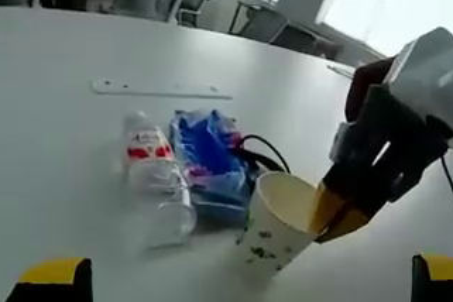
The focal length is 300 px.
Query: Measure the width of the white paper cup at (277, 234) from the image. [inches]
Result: 2.2 inches
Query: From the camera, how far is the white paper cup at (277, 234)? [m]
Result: 0.221 metres
